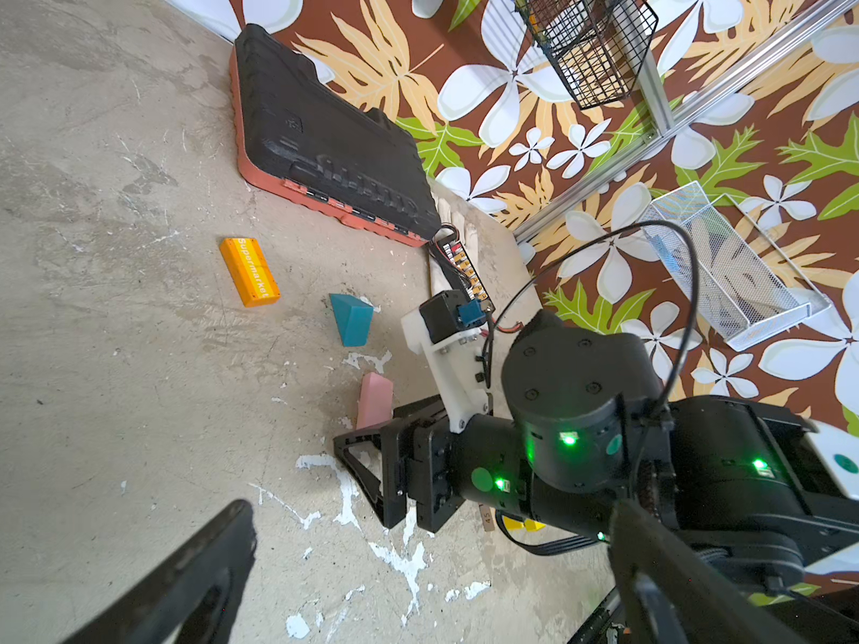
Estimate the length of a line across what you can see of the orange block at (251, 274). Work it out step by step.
Actual size ~ 6.1 cm
Opposite edges: (235, 237), (264, 304)
Size in pixels = sqrt((264 - 235)**2 + (304 - 237)**2) = 73 px
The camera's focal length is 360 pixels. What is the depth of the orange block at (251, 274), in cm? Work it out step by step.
Depth = focal length * actual size / size in pixels = 360 * 6.1 / 73 = 30.1 cm
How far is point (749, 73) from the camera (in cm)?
70.7
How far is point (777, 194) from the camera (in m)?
0.657
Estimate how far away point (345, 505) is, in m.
0.296
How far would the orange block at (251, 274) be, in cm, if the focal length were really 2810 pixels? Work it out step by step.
Depth = focal length * actual size / size in pixels = 2810 * 6.1 / 73 = 234.8 cm
